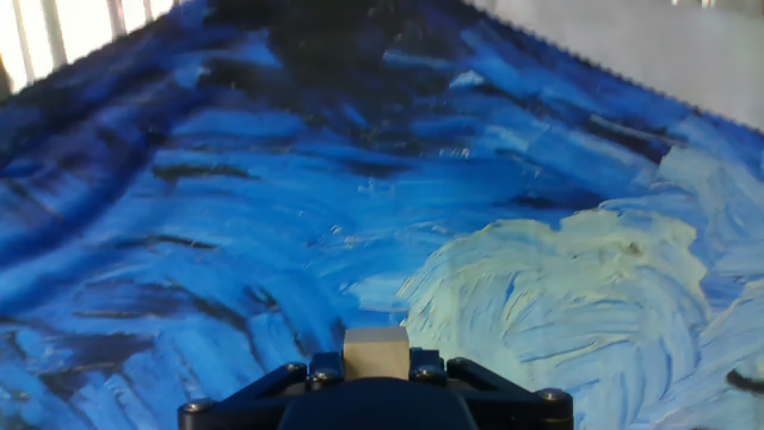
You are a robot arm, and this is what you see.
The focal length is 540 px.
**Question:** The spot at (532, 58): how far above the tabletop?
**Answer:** about 0.0 in

